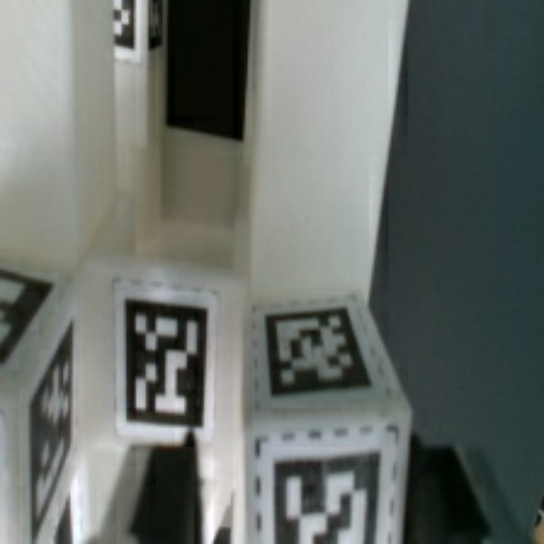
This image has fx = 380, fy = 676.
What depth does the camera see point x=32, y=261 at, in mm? Roughly 87 mm.
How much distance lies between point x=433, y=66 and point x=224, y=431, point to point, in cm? Roughly 14.8 cm.
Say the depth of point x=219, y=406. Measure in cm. Roughly 10.2 cm.
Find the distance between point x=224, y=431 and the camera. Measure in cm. Roughly 10.3 cm.
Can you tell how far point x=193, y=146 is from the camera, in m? Roughly 0.183 m.
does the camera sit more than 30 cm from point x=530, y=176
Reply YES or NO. NO.
